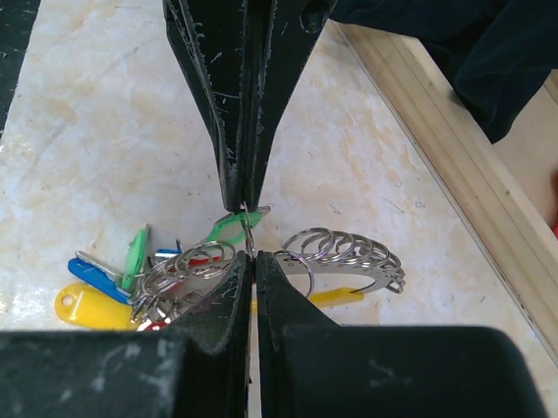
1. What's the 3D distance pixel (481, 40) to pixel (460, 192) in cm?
12.2 centimeters
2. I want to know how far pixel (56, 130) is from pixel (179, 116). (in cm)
8.2 centimeters
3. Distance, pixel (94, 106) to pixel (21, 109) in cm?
4.4 centimeters
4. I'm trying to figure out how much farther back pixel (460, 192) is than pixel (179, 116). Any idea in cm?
4.8 centimeters
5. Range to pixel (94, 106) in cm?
26.0 centimeters
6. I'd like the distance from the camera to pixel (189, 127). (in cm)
27.8 centimeters
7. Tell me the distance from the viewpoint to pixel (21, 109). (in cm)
24.2 centimeters
